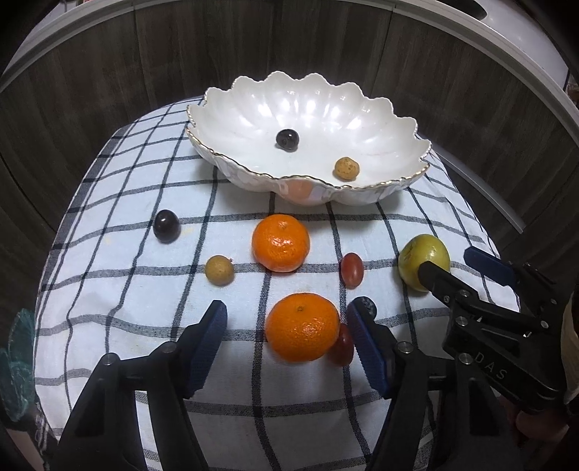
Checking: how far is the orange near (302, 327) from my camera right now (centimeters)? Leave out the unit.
11.9
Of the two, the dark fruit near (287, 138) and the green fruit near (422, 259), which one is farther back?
dark fruit
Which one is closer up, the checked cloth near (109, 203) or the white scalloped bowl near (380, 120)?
checked cloth
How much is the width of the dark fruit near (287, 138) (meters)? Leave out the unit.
0.027
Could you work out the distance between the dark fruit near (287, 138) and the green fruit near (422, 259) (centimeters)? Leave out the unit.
19.3
